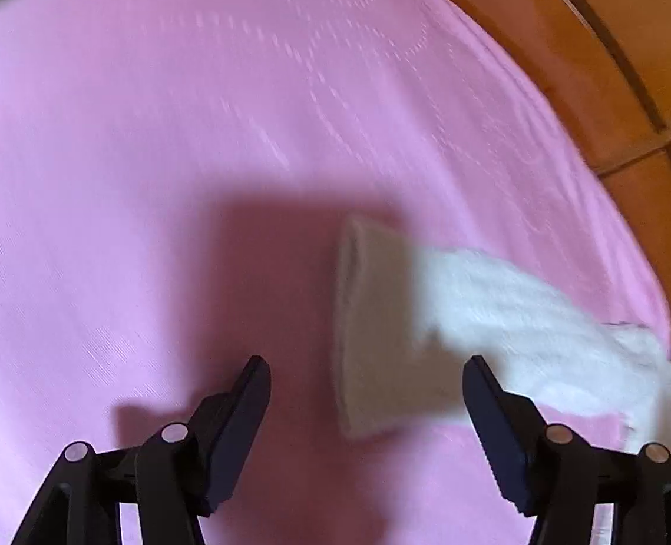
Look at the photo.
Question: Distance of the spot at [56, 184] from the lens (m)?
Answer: About 0.100m.

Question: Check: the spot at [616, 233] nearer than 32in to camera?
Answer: Yes.

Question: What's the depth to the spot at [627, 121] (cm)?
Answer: About 34.3cm.

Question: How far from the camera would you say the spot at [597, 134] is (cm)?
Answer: About 38.5cm.

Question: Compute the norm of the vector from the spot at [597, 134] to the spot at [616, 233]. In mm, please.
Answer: About 145mm.

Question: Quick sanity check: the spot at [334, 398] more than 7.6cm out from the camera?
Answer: Yes.

